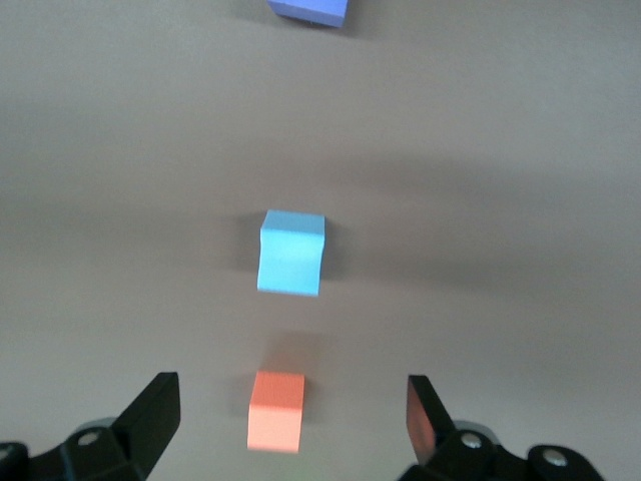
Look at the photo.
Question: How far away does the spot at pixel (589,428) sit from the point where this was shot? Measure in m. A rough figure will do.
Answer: 0.52 metres

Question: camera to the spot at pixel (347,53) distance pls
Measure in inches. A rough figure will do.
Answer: 14 inches

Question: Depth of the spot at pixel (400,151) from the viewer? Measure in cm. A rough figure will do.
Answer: 39 centimetres

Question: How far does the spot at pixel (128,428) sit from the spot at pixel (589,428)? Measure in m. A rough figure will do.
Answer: 0.62 metres

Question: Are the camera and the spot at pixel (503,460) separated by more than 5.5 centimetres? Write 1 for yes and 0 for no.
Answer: 1

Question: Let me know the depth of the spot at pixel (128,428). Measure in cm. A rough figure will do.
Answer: 11 centimetres

